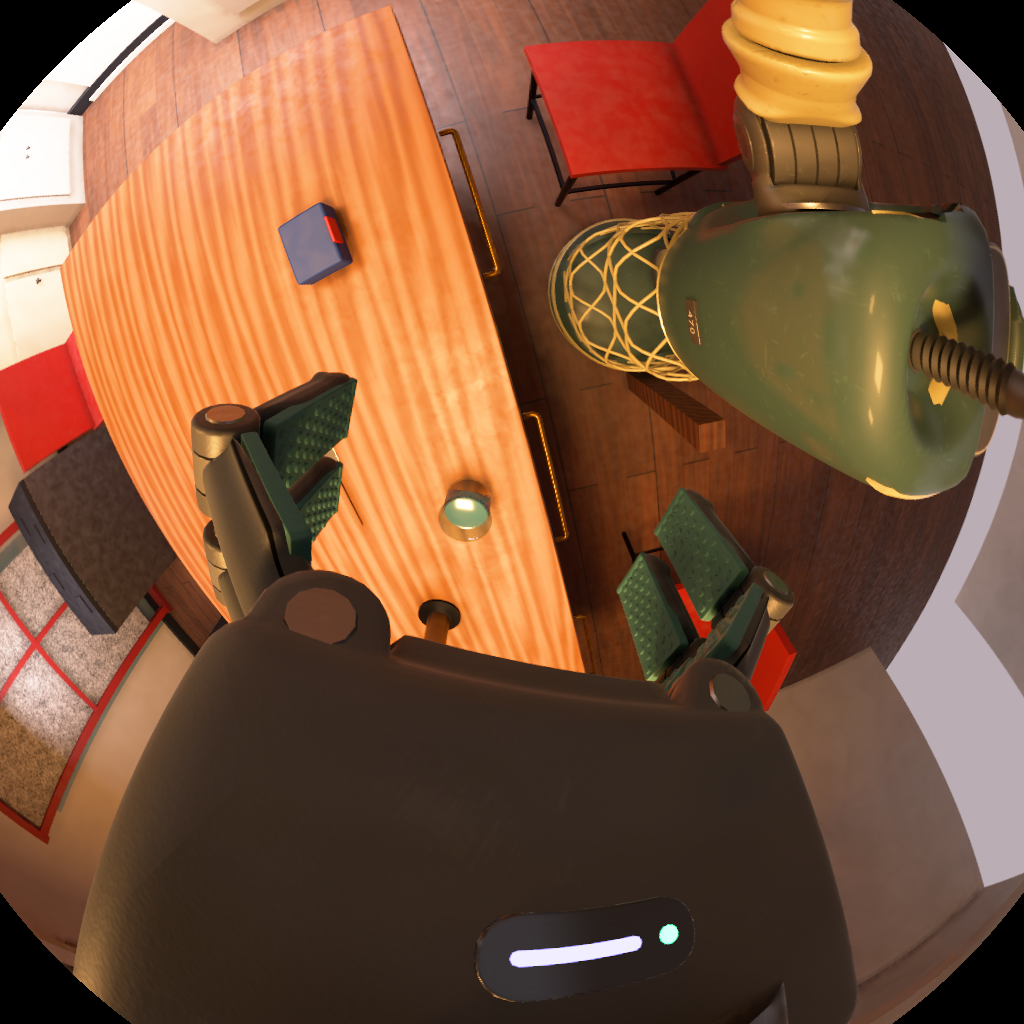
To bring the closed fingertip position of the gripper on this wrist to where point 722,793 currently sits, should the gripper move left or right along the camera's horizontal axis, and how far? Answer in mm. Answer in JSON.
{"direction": "right", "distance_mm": 26}

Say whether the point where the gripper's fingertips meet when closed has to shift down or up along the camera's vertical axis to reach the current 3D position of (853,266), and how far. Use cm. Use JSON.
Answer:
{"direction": "up", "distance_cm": 17.9}

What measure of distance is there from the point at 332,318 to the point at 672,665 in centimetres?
70.2

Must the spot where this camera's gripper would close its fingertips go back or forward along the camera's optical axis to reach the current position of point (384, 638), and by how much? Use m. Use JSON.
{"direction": "back", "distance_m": 0.091}

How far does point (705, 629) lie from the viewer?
1.549 m

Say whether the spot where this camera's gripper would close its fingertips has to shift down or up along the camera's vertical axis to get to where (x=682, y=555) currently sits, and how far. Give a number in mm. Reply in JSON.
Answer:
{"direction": "down", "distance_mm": 19}

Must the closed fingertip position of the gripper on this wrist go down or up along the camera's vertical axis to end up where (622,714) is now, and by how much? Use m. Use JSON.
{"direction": "down", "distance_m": 0.027}

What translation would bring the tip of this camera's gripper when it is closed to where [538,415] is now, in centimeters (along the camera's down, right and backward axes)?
(-20.3, 5.9, -68.0)

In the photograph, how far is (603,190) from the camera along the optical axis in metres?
1.047

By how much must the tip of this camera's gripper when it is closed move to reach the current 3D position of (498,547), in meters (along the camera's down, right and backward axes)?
(0.081, -0.027, -0.696)

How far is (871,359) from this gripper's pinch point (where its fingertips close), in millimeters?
299

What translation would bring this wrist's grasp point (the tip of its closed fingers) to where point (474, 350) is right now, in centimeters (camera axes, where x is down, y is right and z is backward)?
(-26.8, -6.1, -48.0)

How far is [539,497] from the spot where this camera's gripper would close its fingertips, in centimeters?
63.5

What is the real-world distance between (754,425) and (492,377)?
58.97 inches

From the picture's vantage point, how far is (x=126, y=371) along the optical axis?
554 mm

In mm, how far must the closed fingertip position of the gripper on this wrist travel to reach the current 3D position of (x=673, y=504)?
59

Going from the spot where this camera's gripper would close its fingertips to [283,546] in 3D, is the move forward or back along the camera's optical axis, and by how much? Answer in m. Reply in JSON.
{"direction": "back", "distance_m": 0.082}

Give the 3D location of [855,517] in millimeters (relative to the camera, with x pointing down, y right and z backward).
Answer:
(36, 2272, -1828)

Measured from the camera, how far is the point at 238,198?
412mm

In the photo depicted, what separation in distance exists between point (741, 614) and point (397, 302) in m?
0.661
